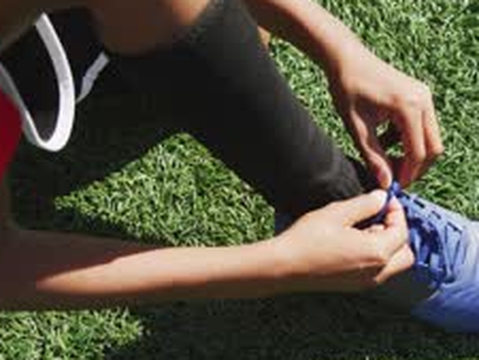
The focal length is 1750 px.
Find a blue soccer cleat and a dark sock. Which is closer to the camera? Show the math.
Blue soccer cleat: at (467, 273), depth ~ 188.4 cm
Dark sock: at (245, 109), depth ~ 160.6 cm
Depths: 160.6 < 188.4
Answer: dark sock
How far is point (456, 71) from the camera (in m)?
2.035
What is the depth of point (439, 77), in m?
2.036
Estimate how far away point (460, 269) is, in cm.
188.1
